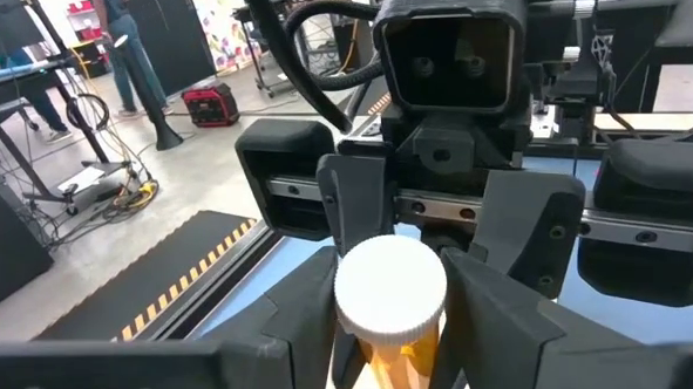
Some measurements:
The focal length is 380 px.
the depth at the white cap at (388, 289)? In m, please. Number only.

0.08

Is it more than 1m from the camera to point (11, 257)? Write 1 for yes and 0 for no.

1

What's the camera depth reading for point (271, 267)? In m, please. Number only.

0.52

